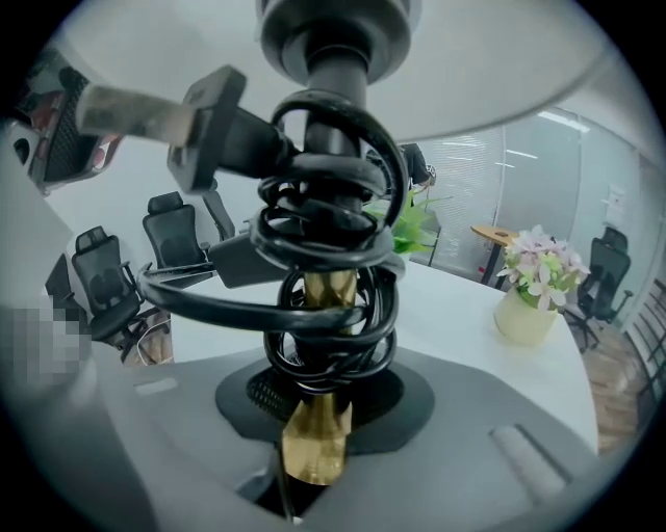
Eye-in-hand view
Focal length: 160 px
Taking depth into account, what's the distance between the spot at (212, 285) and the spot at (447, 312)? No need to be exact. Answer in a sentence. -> The distance separating the spot at (212, 285) and the spot at (447, 312) is roughly 551mm.
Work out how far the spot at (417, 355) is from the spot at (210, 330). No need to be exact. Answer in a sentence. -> In the real scene, the spot at (417, 355) and the spot at (210, 330) are separated by 344mm, point to point.
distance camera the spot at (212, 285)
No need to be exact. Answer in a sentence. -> Seen from the camera, the spot at (212, 285) lies at a depth of 356mm.
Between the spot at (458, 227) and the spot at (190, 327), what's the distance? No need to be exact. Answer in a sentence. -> The spot at (190, 327) lies at a distance from the spot at (458, 227) of about 2383mm.
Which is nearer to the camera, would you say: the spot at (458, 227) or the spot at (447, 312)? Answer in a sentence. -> Of the spot at (458, 227) and the spot at (447, 312), the one in front from the camera's view is the spot at (447, 312).
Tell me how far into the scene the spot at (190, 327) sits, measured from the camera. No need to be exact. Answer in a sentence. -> The spot at (190, 327) lies at roughly 228mm from the camera.
